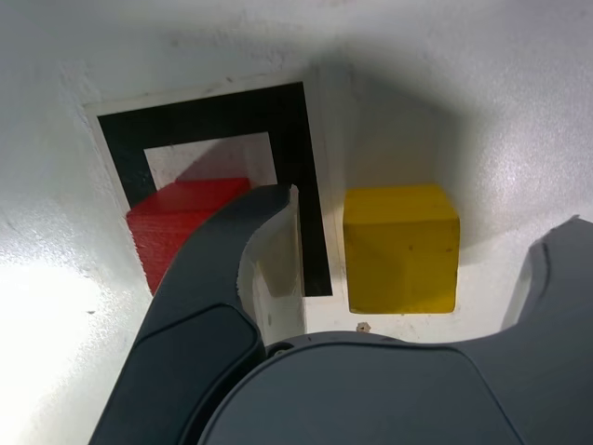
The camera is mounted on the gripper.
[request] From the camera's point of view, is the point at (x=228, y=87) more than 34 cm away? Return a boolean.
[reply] false
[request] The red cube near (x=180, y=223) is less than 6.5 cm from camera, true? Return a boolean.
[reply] false
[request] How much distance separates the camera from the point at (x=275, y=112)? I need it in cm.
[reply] About 15.5 cm.
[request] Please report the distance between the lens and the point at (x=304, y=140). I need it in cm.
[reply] The camera is 15.8 cm from the point at (x=304, y=140).
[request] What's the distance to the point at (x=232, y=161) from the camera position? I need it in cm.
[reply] The camera is 16.7 cm from the point at (x=232, y=161).
